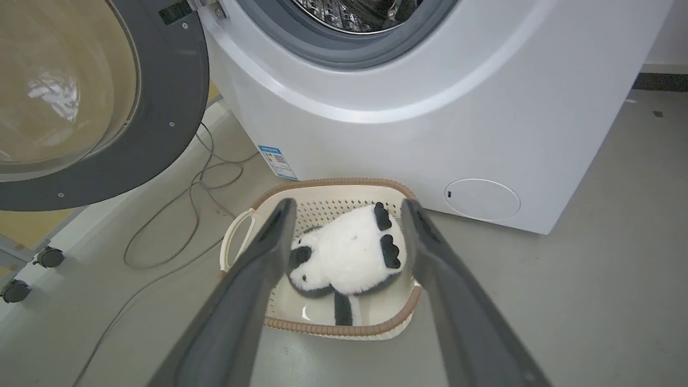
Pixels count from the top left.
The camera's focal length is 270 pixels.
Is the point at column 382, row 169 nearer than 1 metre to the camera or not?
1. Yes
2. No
1.
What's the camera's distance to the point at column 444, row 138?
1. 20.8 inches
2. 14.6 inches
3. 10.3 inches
2.
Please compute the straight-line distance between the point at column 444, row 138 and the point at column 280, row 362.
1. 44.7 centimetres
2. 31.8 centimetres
1.
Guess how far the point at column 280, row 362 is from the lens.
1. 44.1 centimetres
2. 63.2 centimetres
1.
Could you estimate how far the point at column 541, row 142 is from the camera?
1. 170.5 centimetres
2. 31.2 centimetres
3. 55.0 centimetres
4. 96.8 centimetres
2.
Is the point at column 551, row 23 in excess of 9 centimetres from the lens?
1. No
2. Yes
2.
